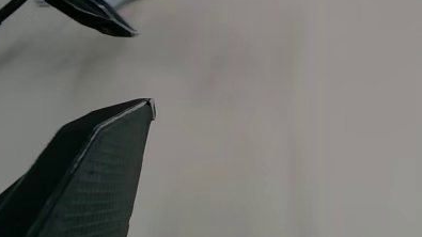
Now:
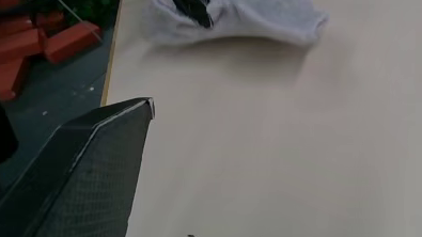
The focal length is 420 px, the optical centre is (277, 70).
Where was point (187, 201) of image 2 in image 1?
hidden
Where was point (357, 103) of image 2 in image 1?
[182, 77]
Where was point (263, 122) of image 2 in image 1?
hidden
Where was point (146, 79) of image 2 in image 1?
[9, 103]
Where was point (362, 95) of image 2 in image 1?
[186, 71]
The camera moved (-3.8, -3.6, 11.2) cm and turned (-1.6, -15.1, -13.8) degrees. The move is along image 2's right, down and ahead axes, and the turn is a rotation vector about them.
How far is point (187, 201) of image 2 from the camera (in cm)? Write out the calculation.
In image 1: hidden, so can't triangulate
Estimated depth ~ 24.4 cm
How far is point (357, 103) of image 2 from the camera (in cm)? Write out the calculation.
In image 1: (182, 77)
Lens distortion: small
Corrected for the turn = (182, 77) rotated by (1.6, 15.1, 13.8) degrees = (296, 56)
Shift in x = 296 - 357 = -61 px
Pixels from centre = 296 - 277 = 19 px
Depth = (focal length * move right - pixels from centre * move ahead) / shift = (420 * (-3.8) - 19 * 11.2) / (-61) = (-1596 - 212.8) / (-61) = -1808.8 / (-61) = 29.7 cm
